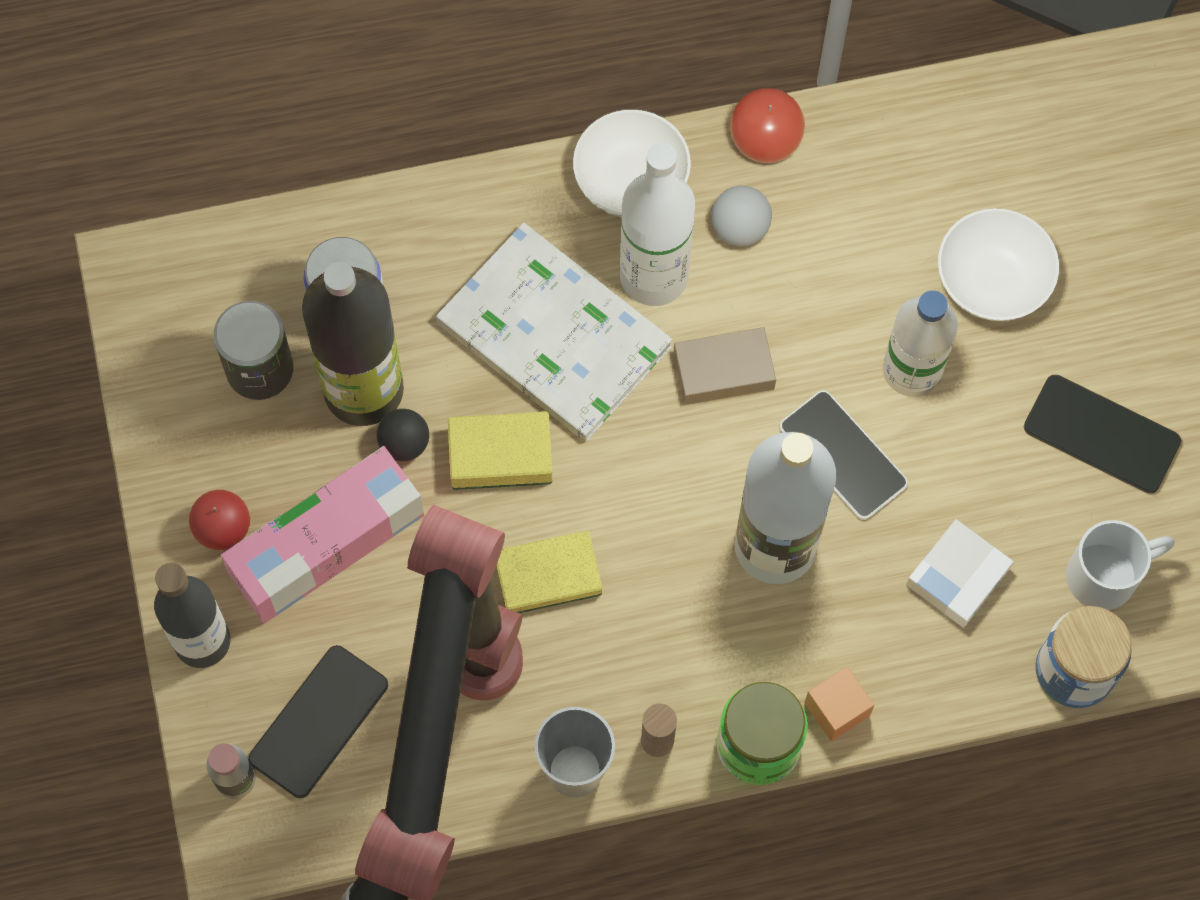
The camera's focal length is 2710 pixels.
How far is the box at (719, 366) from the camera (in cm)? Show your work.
Actual size ≈ 10.2 cm
Opposite edges: (678, 374), (770, 357)
Apparent size = √((770 − 678)² + (374 − 357)²) = 94 px
Distance = focal length × actual size / apparent size = 2710 × 10.2 / 94 = 294.1 cm
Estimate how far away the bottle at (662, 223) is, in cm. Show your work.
Actual size ≈ 7.4 cm
Opposite edges: (621, 222), (692, 225)
Apparent size = √((692 − 621)² + (225 − 222)²) = 71 px
Distance = focal length × actual size / apparent size = 2710 × 7.4 / 71 = 282.5 cm
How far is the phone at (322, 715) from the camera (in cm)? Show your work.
Actual size ≈ 15.6 cm
Opposite edges: (273, 781), (363, 661)
Apparent size = √((363 − 273)² + (781 − 661)²) = 150 px
Distance = focal length × actual size / apparent size = 2710 × 15.6 / 150 = 281.8 cm
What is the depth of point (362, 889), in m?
2.369
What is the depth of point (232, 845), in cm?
277.5
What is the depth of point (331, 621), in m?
2.855
